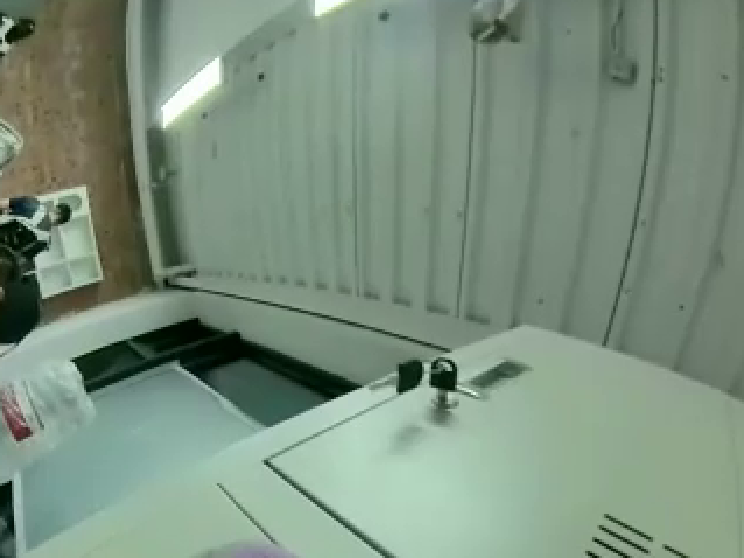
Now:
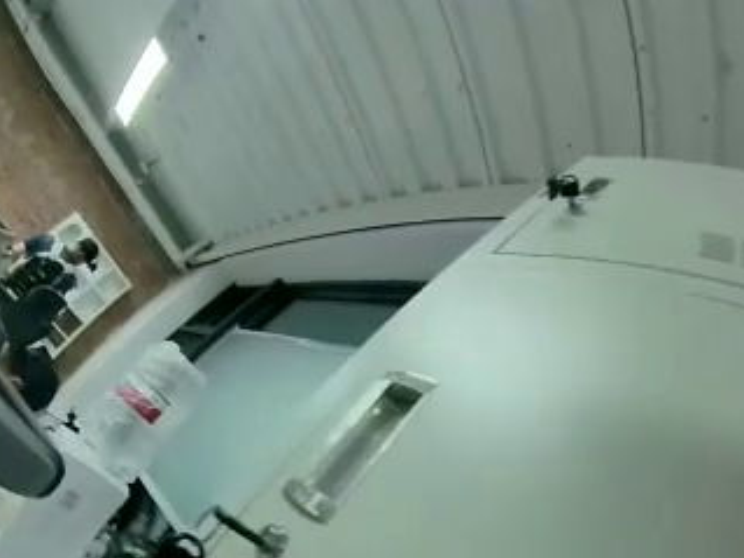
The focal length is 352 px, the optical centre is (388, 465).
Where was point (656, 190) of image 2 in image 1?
[576, 401]
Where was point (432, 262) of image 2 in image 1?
[369, 371]
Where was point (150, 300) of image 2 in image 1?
[115, 299]
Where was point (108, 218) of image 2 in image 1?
[112, 205]
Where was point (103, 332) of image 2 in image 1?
[60, 310]
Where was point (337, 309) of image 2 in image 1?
[274, 381]
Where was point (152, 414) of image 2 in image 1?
[22, 432]
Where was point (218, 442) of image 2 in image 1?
[98, 476]
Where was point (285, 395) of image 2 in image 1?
[183, 454]
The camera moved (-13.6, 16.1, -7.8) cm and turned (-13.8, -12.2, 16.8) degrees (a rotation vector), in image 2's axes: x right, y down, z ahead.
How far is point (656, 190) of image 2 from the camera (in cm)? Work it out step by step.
Same point in image 1: (576, 401)
Lens distortion: too large to triangulate
Depth by eye ≈ 30.4 cm
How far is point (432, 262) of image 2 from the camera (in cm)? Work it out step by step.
Same point in image 1: (369, 371)
Lens distortion: too large to triangulate
Depth by eye ≈ 186.5 cm
